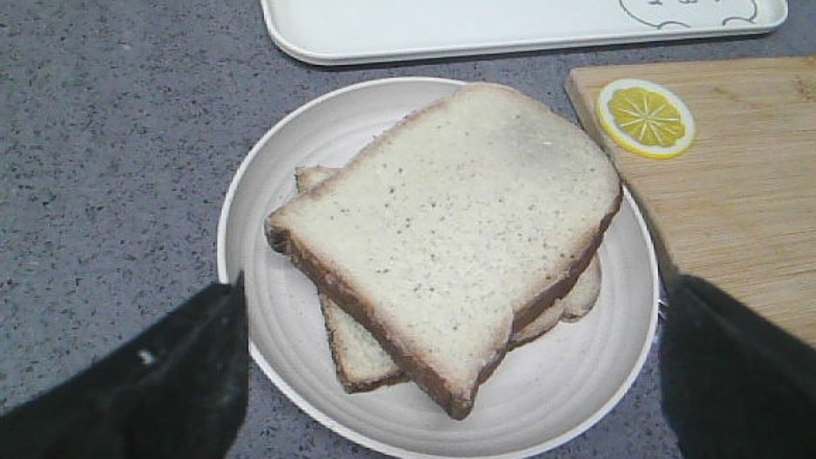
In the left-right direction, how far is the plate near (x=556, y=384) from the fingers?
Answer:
Lining my fingers up with the plate near (x=556, y=384) takes a sideways move of 4.8 centimeters right.
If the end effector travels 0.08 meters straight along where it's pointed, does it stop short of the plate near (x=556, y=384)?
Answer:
yes
